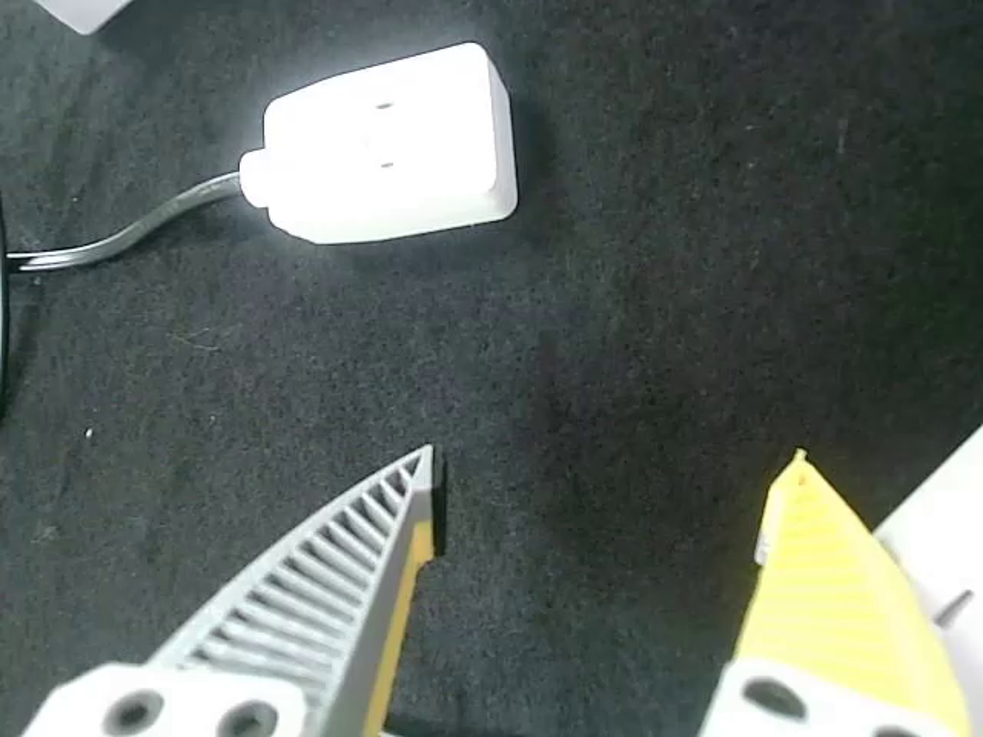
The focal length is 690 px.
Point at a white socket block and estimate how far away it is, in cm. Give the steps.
Position in the image: (386, 146)
Endpoints: (240, 179), (511, 125)
Size in the image = √((511 - 240)² + (179 - 125)²) = 276 px
Actual size ≈ 5.1 cm
Distance = focal length · actual size / size in the image = 690 · 5.1 / 276 = 12.7 cm
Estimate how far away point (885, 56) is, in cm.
11.0
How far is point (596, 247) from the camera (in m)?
0.122
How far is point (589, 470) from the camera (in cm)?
12.0
